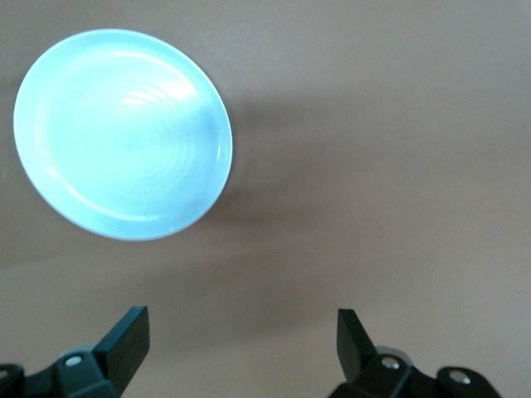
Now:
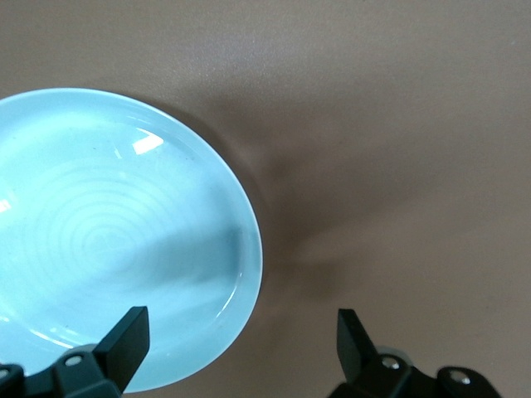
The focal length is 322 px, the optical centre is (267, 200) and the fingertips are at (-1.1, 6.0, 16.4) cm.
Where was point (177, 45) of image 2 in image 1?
[201, 21]
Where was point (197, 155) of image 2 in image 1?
[201, 89]
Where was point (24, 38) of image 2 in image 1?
out of view
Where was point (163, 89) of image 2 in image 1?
[187, 46]
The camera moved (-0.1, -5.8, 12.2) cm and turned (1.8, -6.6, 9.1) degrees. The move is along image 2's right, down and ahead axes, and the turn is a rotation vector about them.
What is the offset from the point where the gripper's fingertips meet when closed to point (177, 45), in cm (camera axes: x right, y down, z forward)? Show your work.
In image 1: (201, 21)
Lens distortion: small
With the camera's turn undone = (201, 21) rotated by (-1.8, 6.6, -9.1) degrees = (214, 47)
Shift in x = 214 - 177 = 37 px
Pixels from centre = 214 - 267 = -53 px
Depth = (focal length * move right - pixels from centre * move ahead) / shift = (322 * (-0.1) - (-53) * 12.2) / 37 = (-32.2 - (-646.6)) / 37 = 614.4 / 37 = 16.6 cm
Right of the camera = (x - centre x) * depth / focal length = (177 - 267) * 16.6 / 322 = -4.6 cm
Down from the camera = (y - centre y) * depth / focal length = (45 - 200) * 16.6 / 322 = -8.0 cm
Offset = (right, down, depth) - fingertips = (-4.6, -8.0, 16.6) - (-1.1, 6.0, 16.4) = (-3.5, -14.0, 0.2) cm
Between the fingers? no
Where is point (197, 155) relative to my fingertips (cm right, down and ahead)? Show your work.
In image 1: (201, 89)
Lens distortion: small
With the camera's turn undone = (201, 89) rotated by (-1.8, 6.6, -9.1) degrees = (224, 111)
Shift in y = 111 - 155 = -44 px
Pixels from centre = 111 - 200 = -89 px
Depth = (focal length * move down - pixels from centre * move ahead) / shift = (322 * (-5.8) - (-89) * 12.2) / (-44) = (-1867.6 - (-1085.8)) / (-44) = -781.8 / (-44) = 17.8 cm
Right of the camera = (x - centre x) * depth / focal length = (197 - 267) * 17.8 / 322 = -3.9 cm
Down from the camera = (y - centre y) * depth / focal length = (155 - 200) * 17.8 / 322 = -2.5 cm
Offset = (right, down, depth) - fingertips = (-3.9, -2.5, 17.8) - (-1.1, 6.0, 16.4) = (-2.8, -8.5, 1.4) cm
Between the fingers? no
